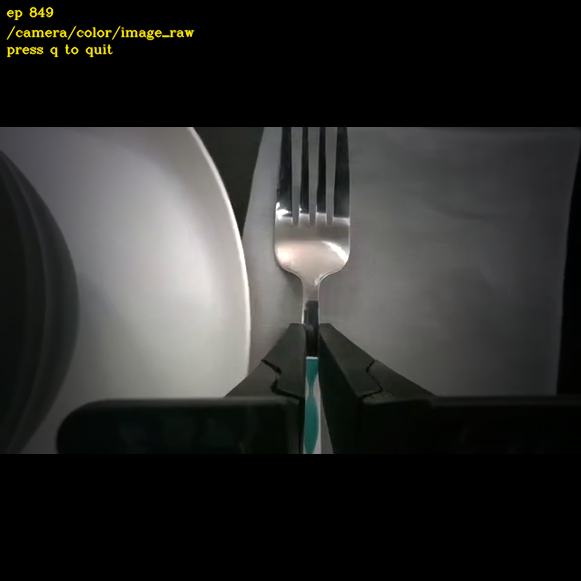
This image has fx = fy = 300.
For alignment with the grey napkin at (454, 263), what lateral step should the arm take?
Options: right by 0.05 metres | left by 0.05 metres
right by 0.05 metres
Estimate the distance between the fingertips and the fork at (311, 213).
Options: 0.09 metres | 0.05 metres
0.05 metres
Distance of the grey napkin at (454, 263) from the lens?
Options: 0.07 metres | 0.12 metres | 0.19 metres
0.12 metres
